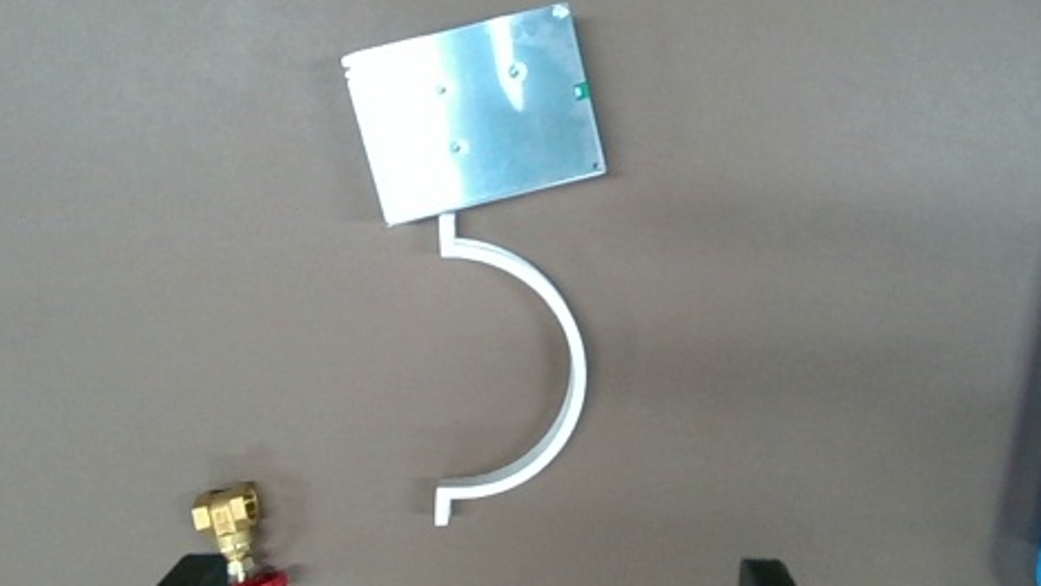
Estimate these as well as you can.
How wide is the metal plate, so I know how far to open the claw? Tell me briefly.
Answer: It measures about 0.130 m.
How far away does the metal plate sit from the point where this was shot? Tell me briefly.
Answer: Somewhere near 0.490 m.
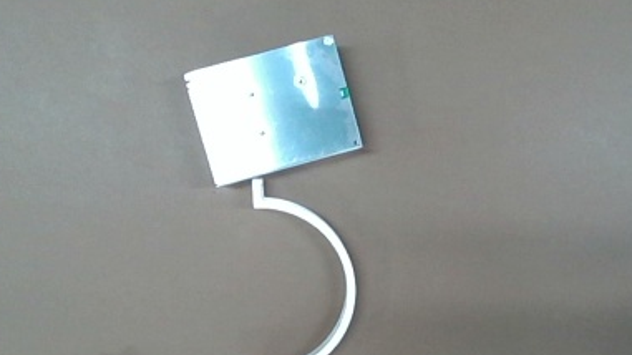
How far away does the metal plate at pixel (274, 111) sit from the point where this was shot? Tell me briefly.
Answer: Somewhere near 0.544 m.
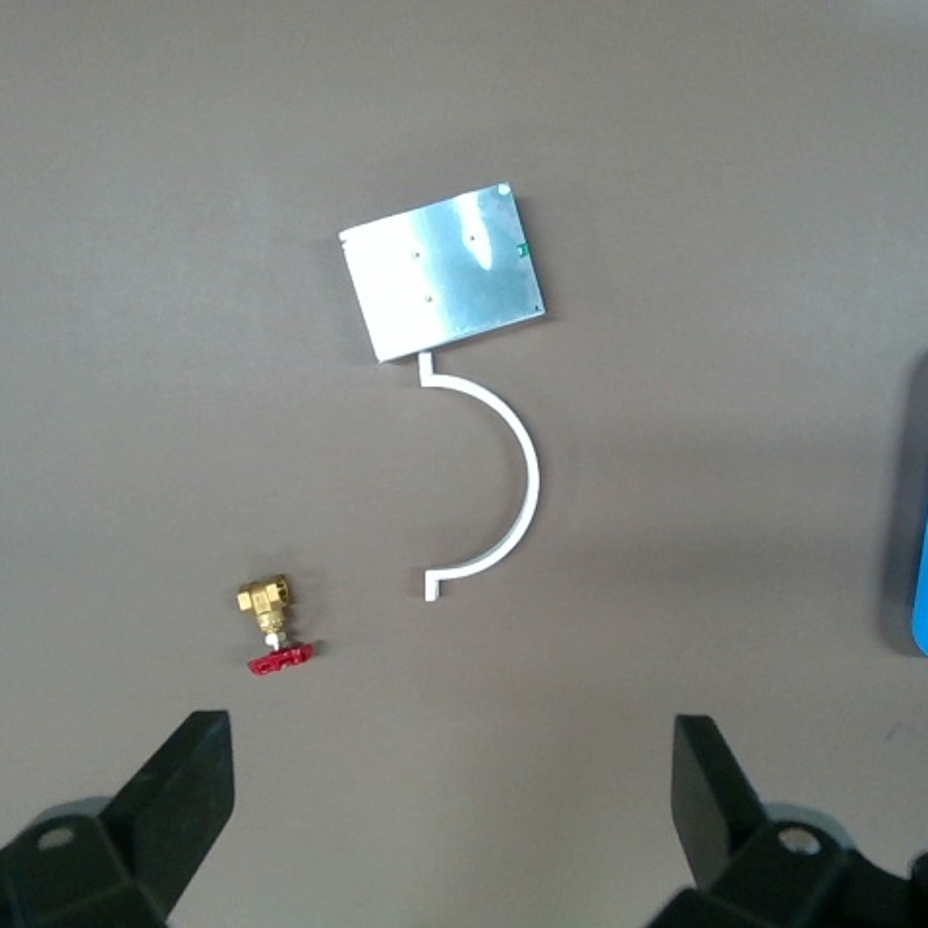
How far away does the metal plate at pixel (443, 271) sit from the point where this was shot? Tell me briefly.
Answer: Somewhere near 0.551 m.
